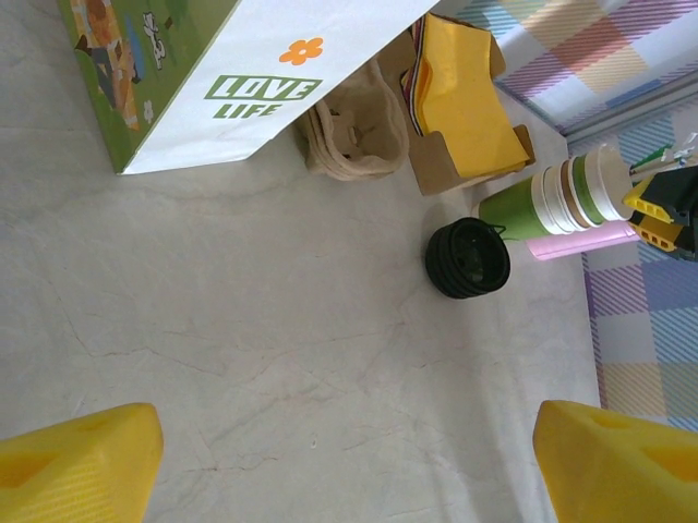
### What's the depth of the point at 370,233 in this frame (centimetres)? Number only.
46

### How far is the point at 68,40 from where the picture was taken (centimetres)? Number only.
31

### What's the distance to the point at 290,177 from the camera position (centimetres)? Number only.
41

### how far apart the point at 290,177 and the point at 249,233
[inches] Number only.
3

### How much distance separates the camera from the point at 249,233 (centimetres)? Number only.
37

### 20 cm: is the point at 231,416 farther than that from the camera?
yes

